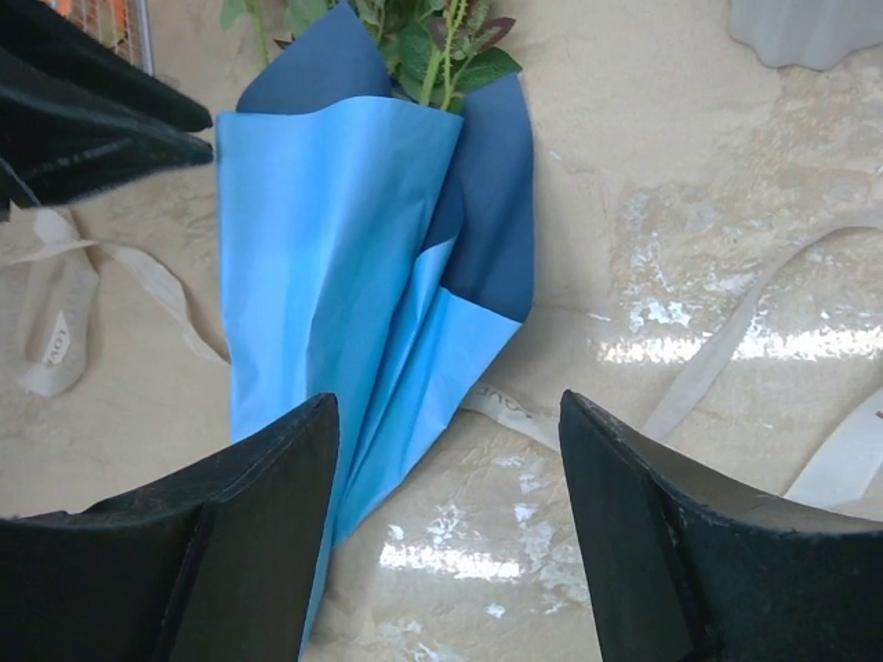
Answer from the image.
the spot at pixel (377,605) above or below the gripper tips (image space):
Below.
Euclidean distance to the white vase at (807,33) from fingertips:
9.7 inches.
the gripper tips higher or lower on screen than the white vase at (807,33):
Lower.
